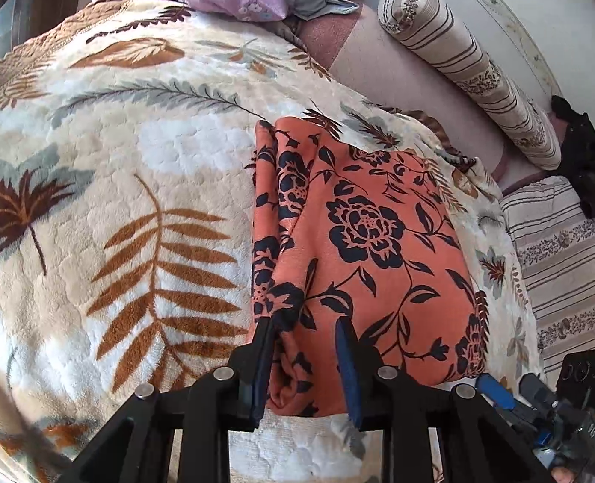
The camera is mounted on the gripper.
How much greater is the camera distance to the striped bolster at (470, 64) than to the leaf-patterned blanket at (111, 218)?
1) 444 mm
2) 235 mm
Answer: 2)
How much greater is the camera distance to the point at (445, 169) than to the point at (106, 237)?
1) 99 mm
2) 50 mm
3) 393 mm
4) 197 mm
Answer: 3)
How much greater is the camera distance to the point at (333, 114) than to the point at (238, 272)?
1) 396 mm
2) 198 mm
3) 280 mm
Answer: 2)
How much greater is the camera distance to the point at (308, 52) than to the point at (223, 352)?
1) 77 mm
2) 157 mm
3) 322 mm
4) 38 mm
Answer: 3)
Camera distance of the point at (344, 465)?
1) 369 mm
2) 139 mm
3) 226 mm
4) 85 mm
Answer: 2)
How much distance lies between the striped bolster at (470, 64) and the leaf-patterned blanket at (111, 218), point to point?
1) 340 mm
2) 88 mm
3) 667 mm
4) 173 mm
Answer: 3)
